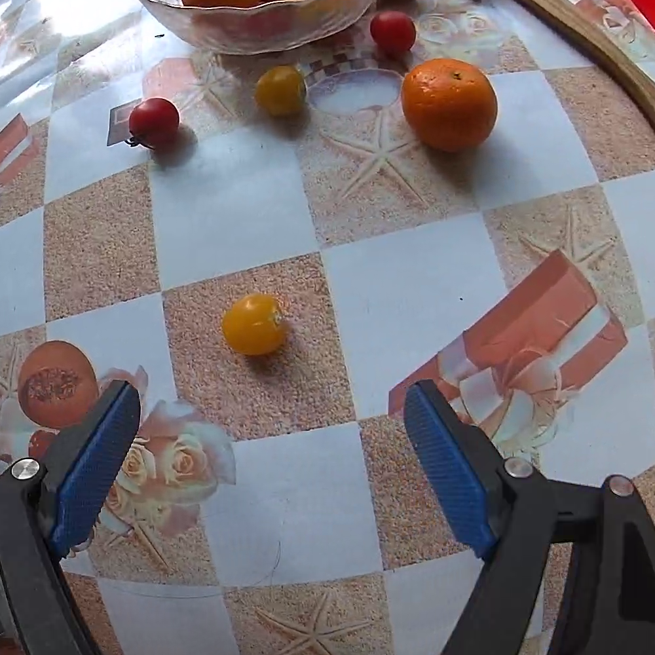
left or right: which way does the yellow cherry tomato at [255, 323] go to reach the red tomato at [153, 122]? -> Left
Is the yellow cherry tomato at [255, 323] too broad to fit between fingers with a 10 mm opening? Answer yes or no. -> Yes
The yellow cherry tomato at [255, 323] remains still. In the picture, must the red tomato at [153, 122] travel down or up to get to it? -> Down
